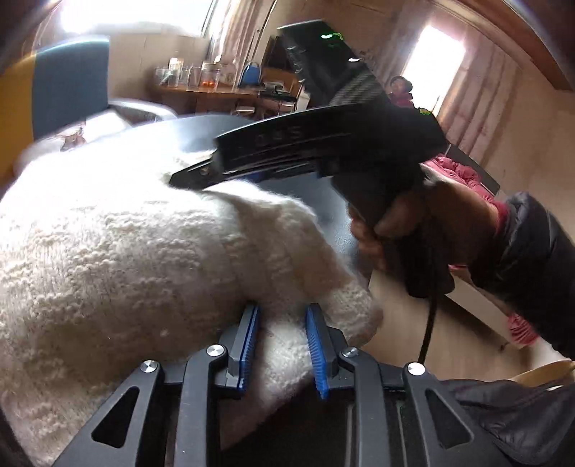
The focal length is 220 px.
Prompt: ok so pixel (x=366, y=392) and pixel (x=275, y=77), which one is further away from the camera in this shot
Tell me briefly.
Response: I'd go with pixel (x=275, y=77).

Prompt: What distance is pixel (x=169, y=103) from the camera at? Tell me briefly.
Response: Maybe 100.5 centimeters.

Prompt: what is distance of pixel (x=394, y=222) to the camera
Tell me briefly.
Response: Close to 10.3 centimeters.

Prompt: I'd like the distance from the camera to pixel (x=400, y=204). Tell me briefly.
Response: Around 9.8 centimeters.

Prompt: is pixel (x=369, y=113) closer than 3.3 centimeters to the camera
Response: No

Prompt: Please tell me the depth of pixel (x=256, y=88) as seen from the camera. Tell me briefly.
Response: Somewhere near 132.1 centimeters.

